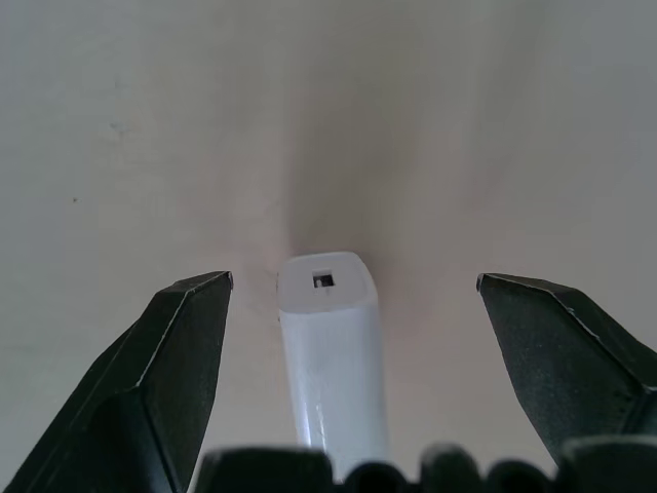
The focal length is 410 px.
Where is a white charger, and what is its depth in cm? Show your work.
Location: (326, 292)
Edge pixels: (287, 371), (381, 361)
Apparent size = sqrt((381 - 287)**2 + (371 - 361)**2) = 95 px
Actual size ~ 2.5 cm
Depth = focal length * actual size / apparent size = 410 * 2.5 / 95 = 10.8 cm
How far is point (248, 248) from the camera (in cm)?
12.2
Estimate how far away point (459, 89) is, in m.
0.113
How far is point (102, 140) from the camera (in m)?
0.106
